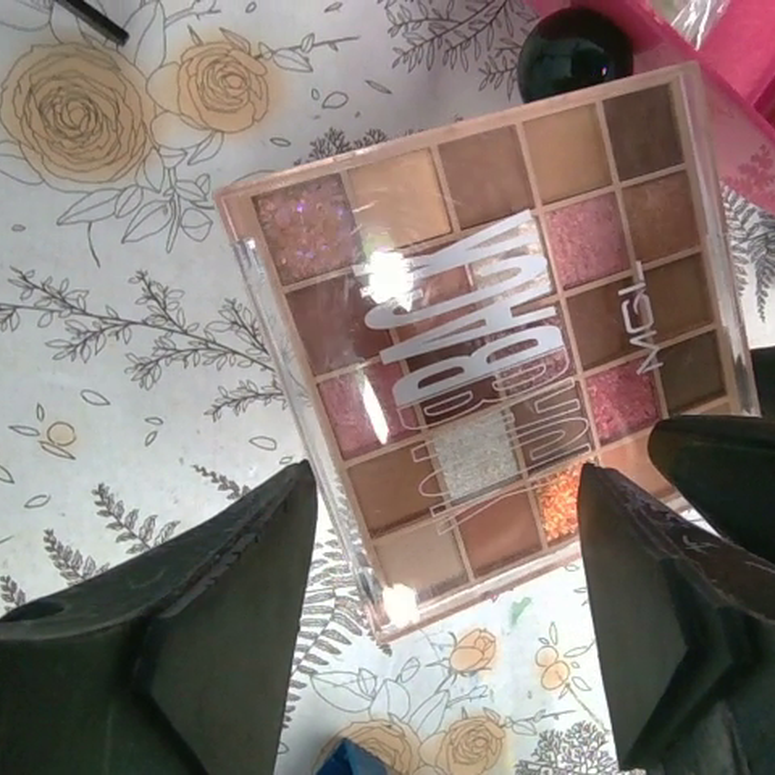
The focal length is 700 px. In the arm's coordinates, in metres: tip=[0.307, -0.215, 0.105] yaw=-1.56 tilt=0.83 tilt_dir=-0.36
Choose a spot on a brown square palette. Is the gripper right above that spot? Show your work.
Brown square palette: at (490, 322)
Going straight down, the gripper lands at: (446, 474)
Offset right in the picture ≈ 0.008 m
Offset up in the picture ≈ 0.034 m
Picture right, in the arm's axes = (cos(yaw), sin(yaw)) = (cos(-1.56), sin(-1.56)) = (0.011, -1.000)
Picture up, in the arm's axes = (-sin(yaw), cos(yaw)) = (1.000, 0.011)
Move = offset right * picture right + offset up * picture up = 0.008 * (0.011, -1.000) + 0.034 * (1.000, 0.011) = (0.034, -0.008) m
Goal = tip + move = (0.307, -0.215) + (0.034, -0.008) = (0.341, -0.223) m
Distance to move = sqrt(0.034^2 + (-0.008)^2) = 0.035 m
Lined up (within 0.02 m)? 0.035 >= 0.02, so no
